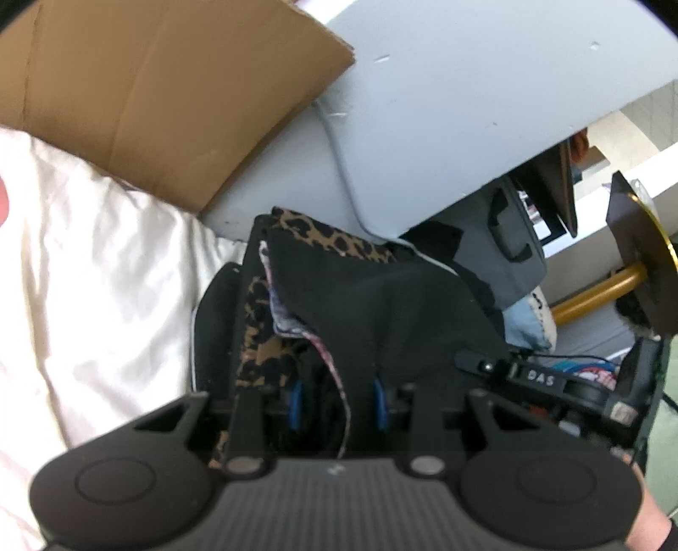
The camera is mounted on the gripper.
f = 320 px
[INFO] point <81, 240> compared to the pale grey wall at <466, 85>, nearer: point <81, 240>
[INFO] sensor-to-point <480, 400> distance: 86 millimeters
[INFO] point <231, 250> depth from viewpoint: 248 millimeters
